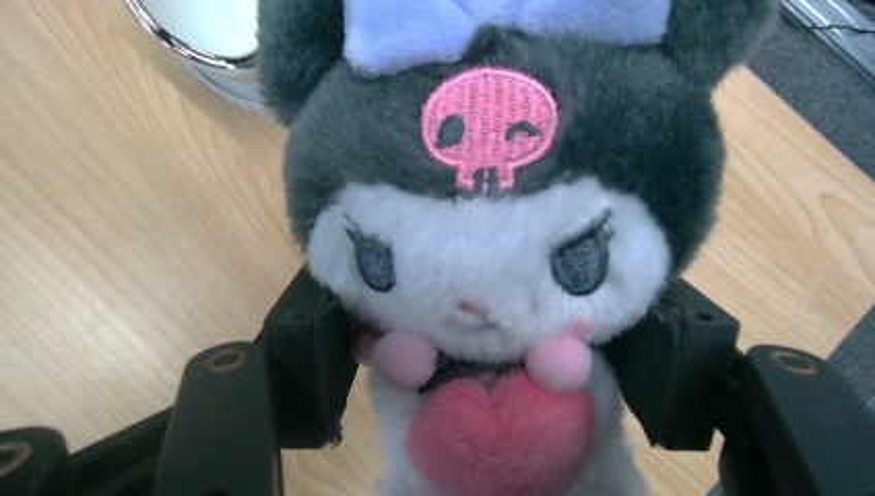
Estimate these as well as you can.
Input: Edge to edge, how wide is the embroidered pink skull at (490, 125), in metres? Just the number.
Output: 0.016
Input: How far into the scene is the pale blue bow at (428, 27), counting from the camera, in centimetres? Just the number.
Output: 6.0
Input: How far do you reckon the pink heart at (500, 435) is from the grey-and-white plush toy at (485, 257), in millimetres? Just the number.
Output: 28
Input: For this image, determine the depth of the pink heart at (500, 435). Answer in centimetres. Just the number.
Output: 7.0
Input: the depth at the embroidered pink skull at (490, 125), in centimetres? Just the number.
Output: 6.2
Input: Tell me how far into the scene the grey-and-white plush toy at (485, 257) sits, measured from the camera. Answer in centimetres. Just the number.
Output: 6.7
